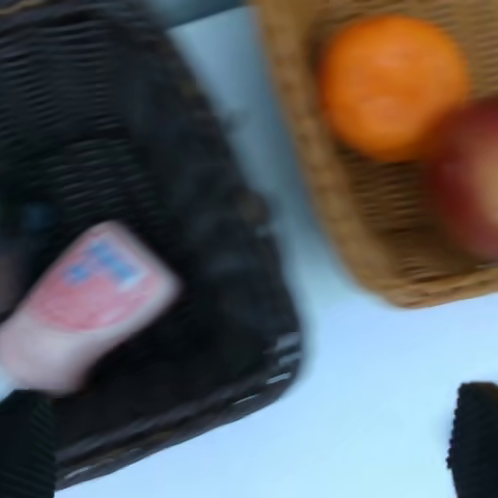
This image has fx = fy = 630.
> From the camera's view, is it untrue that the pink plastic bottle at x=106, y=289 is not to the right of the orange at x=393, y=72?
no
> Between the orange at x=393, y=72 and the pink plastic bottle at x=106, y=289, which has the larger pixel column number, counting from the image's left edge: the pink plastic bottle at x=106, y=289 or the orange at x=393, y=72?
the orange
